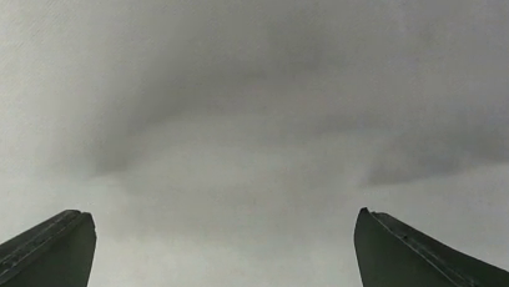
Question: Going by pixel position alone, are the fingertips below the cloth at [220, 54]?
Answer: Yes.

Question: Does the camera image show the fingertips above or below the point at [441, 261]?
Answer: Above.

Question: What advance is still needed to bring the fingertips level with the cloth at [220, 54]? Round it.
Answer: 0.03 meters.

